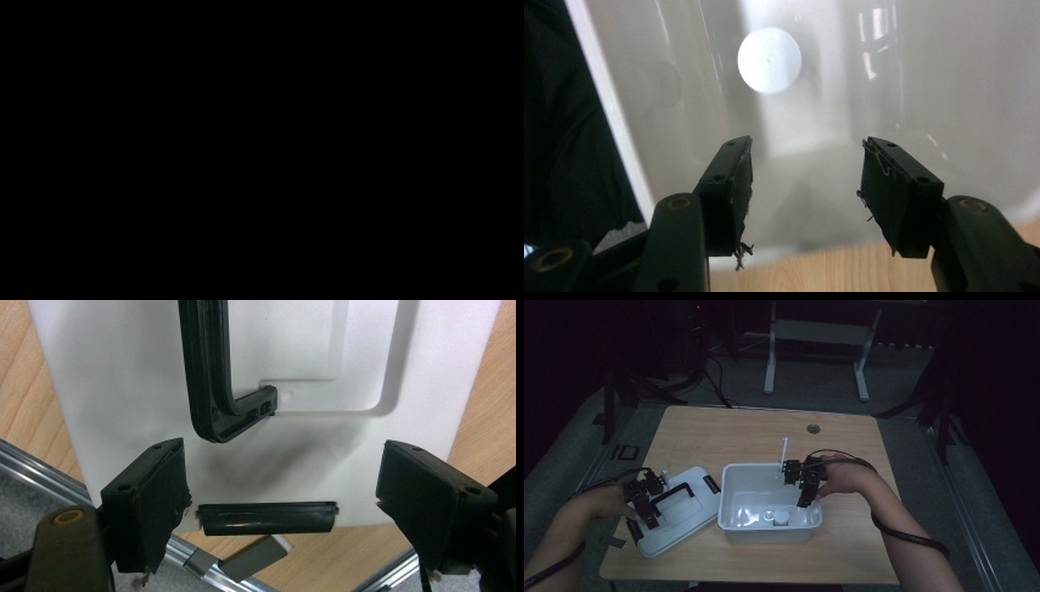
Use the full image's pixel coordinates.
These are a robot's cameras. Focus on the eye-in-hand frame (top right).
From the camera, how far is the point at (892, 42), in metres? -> 0.215 m
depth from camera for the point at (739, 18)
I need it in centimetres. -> 21.1 cm
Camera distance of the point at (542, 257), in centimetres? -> 5.7 cm
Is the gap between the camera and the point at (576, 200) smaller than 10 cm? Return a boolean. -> False
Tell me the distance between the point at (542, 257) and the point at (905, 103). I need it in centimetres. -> 24.0 cm
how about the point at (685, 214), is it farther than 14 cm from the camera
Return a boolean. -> False
